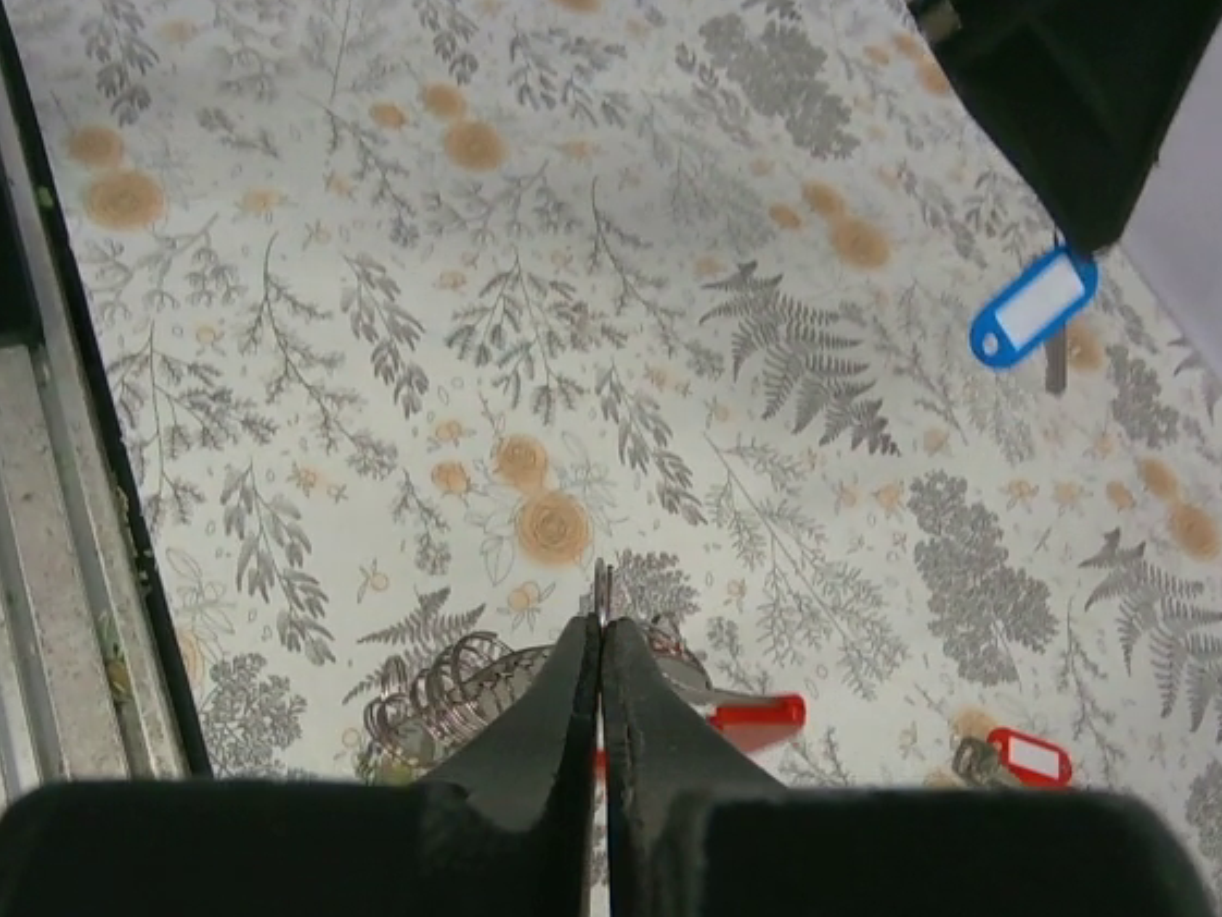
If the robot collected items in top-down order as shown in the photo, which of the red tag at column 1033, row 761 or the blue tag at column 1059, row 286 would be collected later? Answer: the red tag
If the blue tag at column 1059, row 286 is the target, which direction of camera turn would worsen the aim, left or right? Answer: left
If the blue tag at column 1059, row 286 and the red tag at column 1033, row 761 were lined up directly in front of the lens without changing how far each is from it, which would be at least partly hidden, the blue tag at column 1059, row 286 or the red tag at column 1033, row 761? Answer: the red tag
